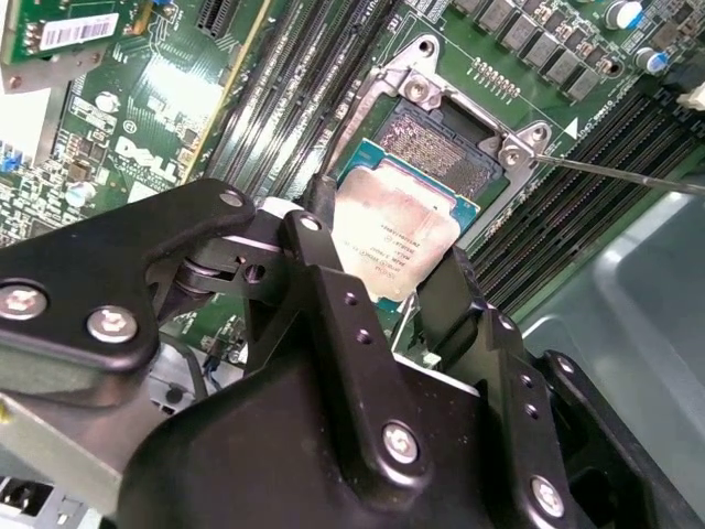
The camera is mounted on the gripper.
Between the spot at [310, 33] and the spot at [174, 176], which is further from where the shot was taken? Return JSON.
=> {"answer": "spot at [174, 176]"}
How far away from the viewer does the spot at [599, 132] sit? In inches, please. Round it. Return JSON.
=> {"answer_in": 7}
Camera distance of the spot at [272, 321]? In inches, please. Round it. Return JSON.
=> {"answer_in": 4}
